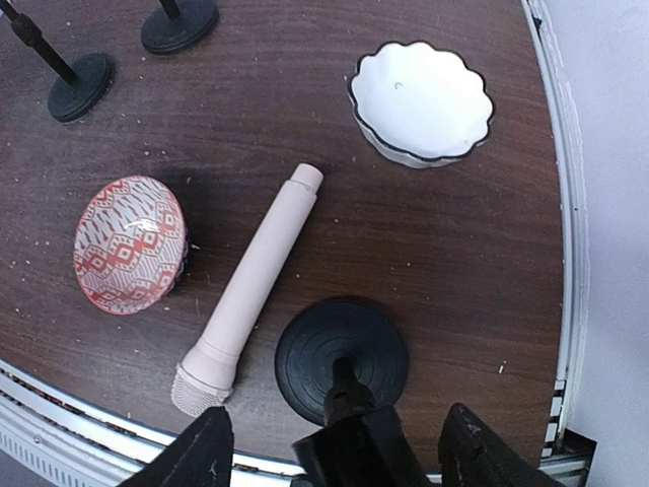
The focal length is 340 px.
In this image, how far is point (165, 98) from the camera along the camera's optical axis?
34.3 centimetres

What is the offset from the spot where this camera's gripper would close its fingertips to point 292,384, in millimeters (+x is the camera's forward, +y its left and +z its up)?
(176, 32, -64)

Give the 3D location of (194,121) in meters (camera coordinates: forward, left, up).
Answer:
(0.335, 0.145, 0.128)

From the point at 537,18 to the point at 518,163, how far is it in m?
0.307

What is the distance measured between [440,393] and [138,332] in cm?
28.8

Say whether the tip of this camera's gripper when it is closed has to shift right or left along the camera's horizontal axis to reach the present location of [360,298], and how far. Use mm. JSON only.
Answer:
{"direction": "right", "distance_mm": 25}

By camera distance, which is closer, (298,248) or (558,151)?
(298,248)

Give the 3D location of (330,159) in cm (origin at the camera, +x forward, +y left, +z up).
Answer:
(32.3, 0.0, 7.8)

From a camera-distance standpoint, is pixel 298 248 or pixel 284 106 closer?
pixel 298 248

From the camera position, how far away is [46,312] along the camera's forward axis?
0.291 m

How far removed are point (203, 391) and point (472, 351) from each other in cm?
23.3

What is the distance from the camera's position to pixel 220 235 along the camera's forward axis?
12.14 inches

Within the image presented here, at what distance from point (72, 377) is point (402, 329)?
13.60 inches

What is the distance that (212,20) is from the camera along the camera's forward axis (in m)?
0.356

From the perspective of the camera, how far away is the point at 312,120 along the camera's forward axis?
333mm

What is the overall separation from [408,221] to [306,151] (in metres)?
0.117

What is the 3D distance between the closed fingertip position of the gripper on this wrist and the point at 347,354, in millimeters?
182

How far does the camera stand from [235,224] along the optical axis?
1.019 feet

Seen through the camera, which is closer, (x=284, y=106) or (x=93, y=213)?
(x=93, y=213)

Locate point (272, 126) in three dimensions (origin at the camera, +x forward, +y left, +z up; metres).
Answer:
(0.332, 0.058, 0.116)

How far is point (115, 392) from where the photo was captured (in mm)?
275

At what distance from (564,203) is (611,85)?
0.166 metres

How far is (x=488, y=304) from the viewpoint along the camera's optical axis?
0.963 feet

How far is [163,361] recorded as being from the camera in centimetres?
28.3

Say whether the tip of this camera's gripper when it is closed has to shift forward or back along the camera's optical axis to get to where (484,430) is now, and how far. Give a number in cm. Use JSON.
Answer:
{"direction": "back", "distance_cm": 2.1}
